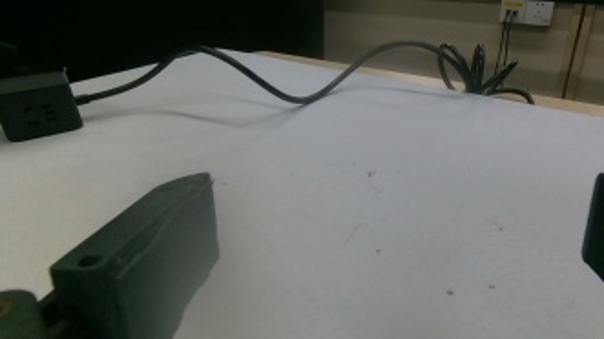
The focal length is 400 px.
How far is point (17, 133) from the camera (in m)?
0.355
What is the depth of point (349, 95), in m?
0.461
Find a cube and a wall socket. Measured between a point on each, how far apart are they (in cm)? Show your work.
Cube: pixel (33, 106), depth ≈ 35.4 cm
Wall socket: pixel (524, 11), depth ≈ 134.1 cm
Offset in the image plane ≈ 96.3 cm
Depth offset = 134.1 - 35.4 = 98.7 cm
Straight-line distance = sqrt(offset in the image plane^2 + depth offset^2) = sqrt(96.3^2 + 98.7^2) = 137.9 cm
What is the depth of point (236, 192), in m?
0.279
